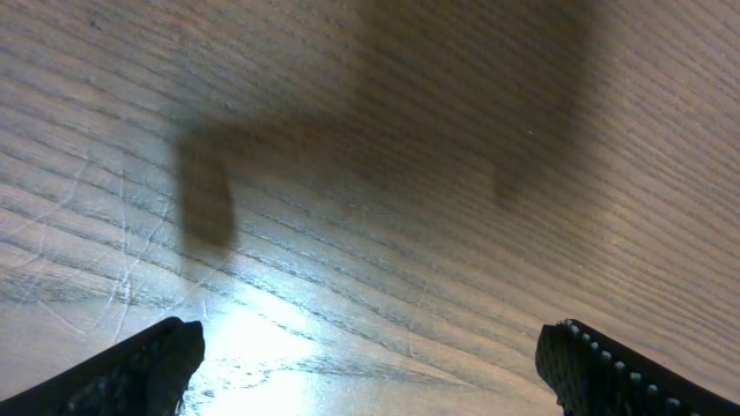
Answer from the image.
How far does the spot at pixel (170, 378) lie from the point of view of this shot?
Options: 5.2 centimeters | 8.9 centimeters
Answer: 8.9 centimeters
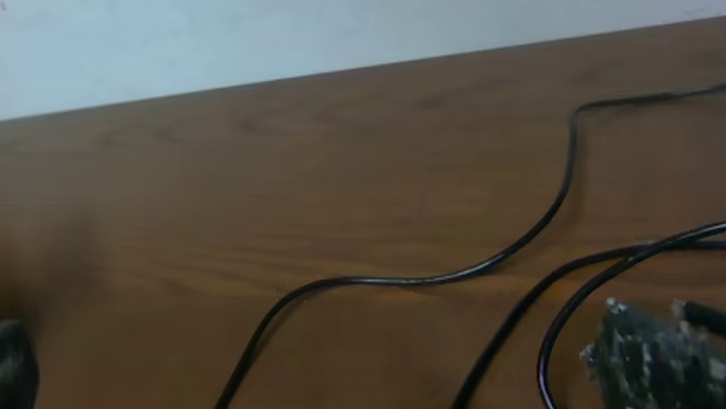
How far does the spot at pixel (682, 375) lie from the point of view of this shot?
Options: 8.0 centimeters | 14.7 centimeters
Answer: 8.0 centimeters
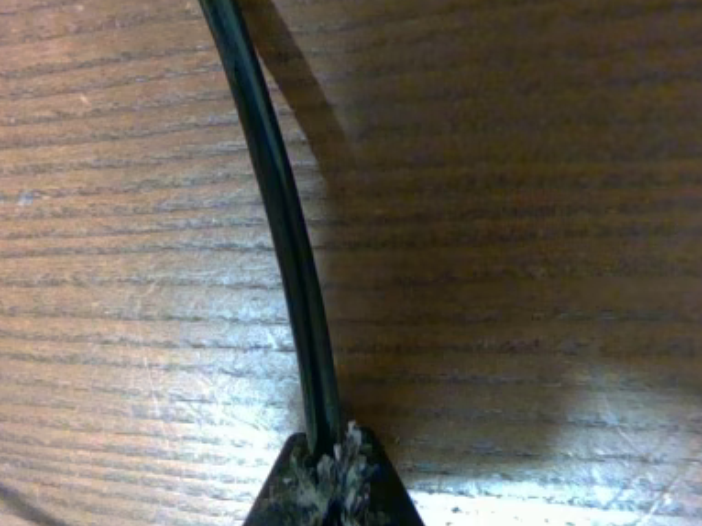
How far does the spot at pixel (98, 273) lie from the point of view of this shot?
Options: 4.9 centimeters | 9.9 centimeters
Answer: 9.9 centimeters
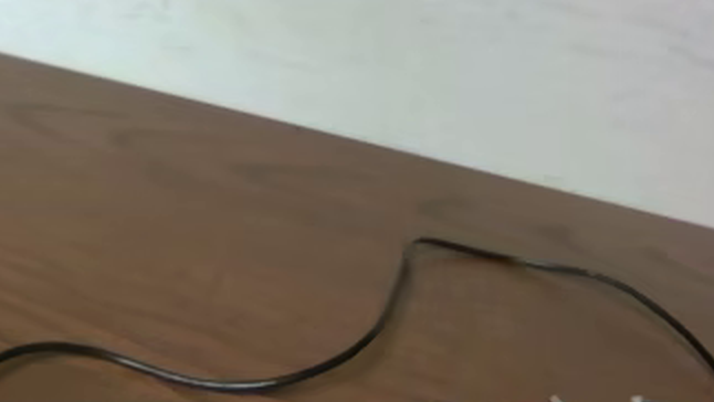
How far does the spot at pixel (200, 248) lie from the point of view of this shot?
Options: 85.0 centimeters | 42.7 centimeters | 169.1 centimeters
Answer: 42.7 centimeters
